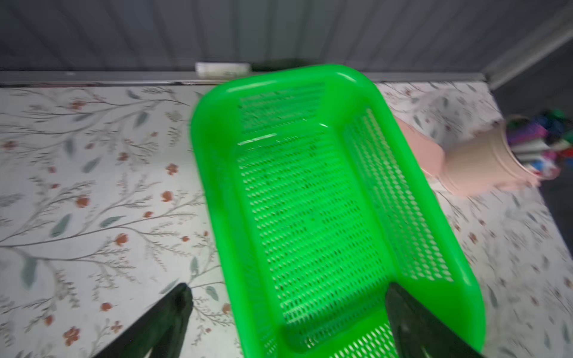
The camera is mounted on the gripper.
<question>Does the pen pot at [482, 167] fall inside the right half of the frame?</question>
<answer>yes</answer>
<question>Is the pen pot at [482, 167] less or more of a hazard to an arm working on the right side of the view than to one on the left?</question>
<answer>more</answer>
